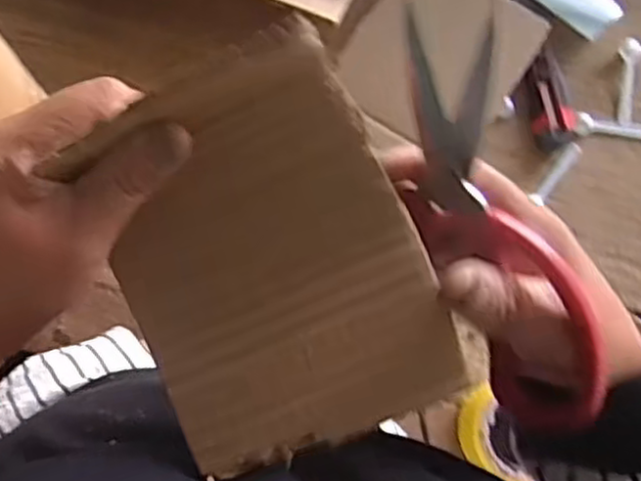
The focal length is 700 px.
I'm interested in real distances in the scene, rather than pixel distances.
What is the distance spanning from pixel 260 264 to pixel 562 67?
604 millimetres

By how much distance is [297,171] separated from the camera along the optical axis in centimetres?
27.5

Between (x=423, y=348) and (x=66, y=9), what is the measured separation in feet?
2.145

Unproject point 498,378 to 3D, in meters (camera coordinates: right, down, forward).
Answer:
(0.075, 0.060, 0.335)

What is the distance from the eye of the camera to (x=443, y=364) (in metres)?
0.279

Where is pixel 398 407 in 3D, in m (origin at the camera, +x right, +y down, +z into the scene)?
(0.027, 0.062, 0.278)

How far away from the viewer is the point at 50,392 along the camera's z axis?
0.419 meters

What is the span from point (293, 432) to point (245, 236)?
0.255 feet

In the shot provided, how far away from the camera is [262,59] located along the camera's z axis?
235 mm

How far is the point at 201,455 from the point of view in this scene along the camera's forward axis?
0.276m

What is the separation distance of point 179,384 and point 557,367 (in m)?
0.152

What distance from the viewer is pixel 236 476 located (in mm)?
277

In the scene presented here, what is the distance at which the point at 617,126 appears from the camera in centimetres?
79.5

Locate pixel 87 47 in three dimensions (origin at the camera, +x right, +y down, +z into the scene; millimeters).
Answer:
(-264, -219, 747)

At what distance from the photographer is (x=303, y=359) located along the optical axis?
28.0cm

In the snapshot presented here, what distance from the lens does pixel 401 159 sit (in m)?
0.308

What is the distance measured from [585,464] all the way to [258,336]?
0.561 ft
